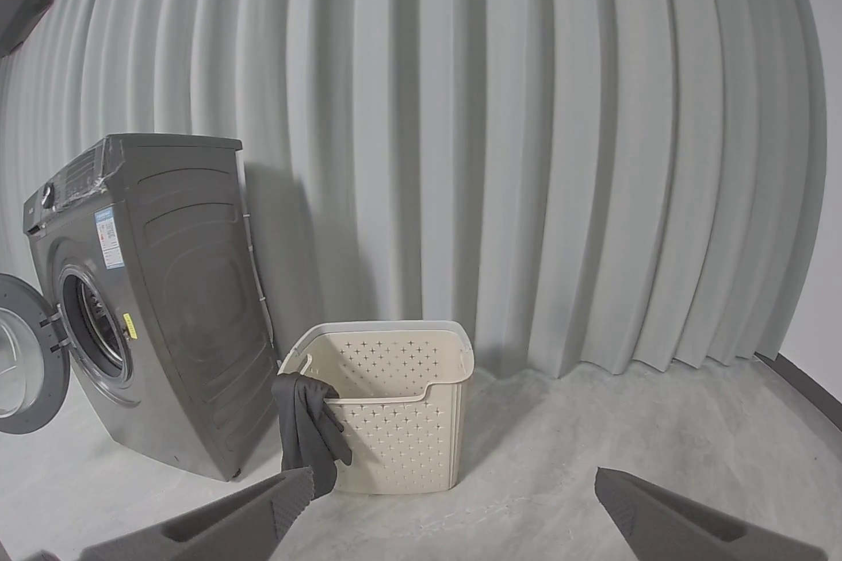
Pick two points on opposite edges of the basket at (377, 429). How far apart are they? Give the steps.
True size ≈ 41.5 cm
Edges: (375, 322), (379, 494)
Apparent size = √((379 - 375)² + (494 - 322)²) = 172 px
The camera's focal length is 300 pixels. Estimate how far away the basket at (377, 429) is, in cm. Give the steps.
Depth = focal length × true size / apparent size = 300 × 41.5 / 172 = 72.4 cm
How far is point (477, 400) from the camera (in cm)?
98.6
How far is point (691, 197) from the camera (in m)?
0.79
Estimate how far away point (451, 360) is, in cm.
74.2
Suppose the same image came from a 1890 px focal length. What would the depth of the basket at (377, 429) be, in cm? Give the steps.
Depth = focal length × true size / apparent size = 1890 × 41.5 / 172 = 456.0 cm
